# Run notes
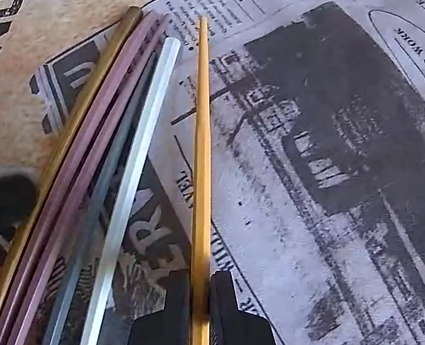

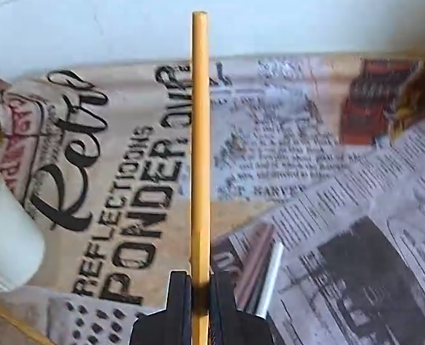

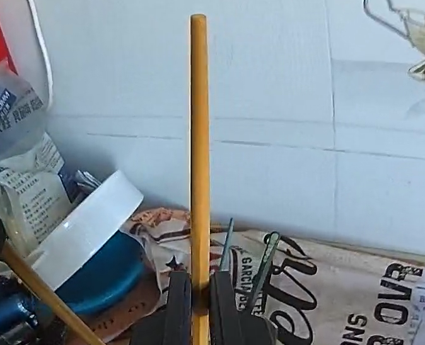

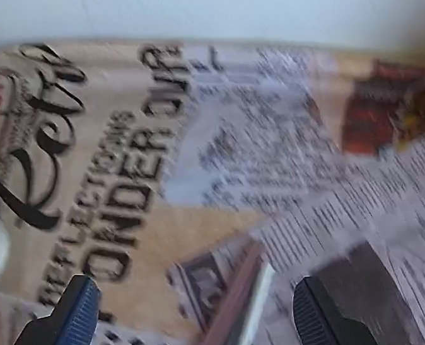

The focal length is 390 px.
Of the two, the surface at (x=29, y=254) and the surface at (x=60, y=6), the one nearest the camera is the surface at (x=29, y=254).
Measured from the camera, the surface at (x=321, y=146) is 345 mm away.
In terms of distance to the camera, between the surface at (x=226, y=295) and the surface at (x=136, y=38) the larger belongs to the surface at (x=136, y=38).
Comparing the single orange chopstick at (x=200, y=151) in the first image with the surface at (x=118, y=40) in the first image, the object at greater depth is the surface at (x=118, y=40) in the first image.
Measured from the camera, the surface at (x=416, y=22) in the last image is 316 mm away.
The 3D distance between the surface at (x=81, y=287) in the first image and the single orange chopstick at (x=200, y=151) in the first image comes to 68 mm.
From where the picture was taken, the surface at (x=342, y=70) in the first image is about 157 mm away.
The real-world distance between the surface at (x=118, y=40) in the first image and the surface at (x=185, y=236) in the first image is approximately 98 mm.
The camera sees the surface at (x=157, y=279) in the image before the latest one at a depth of 434 mm.
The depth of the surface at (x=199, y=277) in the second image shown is 115 mm.
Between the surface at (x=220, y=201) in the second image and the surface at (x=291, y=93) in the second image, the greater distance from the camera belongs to the surface at (x=291, y=93) in the second image.
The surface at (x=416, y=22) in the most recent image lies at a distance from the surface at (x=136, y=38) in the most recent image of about 289 mm.
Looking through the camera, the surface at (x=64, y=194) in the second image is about 401 mm away.
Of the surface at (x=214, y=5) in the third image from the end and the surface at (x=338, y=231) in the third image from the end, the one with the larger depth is the surface at (x=214, y=5) in the third image from the end.
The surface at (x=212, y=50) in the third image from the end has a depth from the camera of 440 mm.
